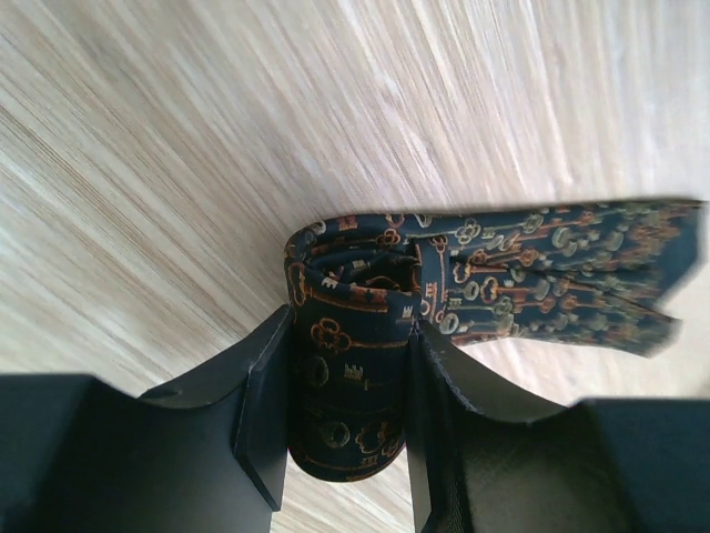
depth from camera for the spot at pixel (597, 153)
Approximately 209 mm.
What depth would a depth sensor at the camera report for the spot at pixel (469, 335)?
Approximately 199 mm.
Work out which of the spot at pixel (500, 408) and the spot at pixel (358, 218) is closer to the camera.
The spot at pixel (500, 408).
Please compute the straight-line distance between the spot at pixel (500, 408) and the spot at pixel (597, 153).
Approximately 186 mm.
Is the camera closer to the spot at pixel (80, 272) than to the spot at pixel (495, 138)?
Yep.
